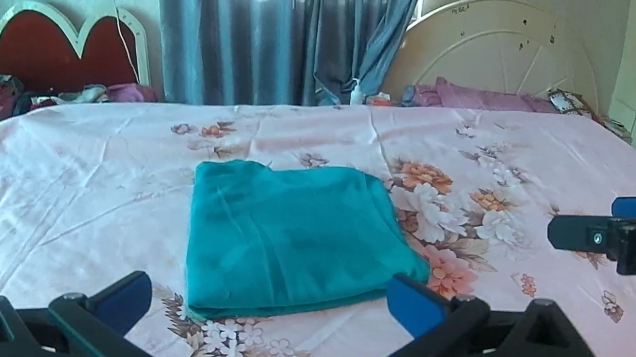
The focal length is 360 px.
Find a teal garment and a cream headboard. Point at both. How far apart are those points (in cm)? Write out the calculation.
Teal garment: pixel (276, 242), depth ~ 38.3 cm
Cream headboard: pixel (500, 44), depth ~ 167.2 cm
Difference across the image ~ 158.9 cm
Depth difference = 167.2 - 38.3 = 128.9 cm
Total distance = sqrt(difference across the image**2 + depth difference**2) = sqrt(158.9**2 + 128.9**2) = 204.6 cm
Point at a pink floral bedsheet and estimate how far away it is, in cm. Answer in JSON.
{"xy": [70, 198], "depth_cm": 49.2}
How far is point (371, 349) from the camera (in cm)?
30.6
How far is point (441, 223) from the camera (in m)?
0.470
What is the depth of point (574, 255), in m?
0.389
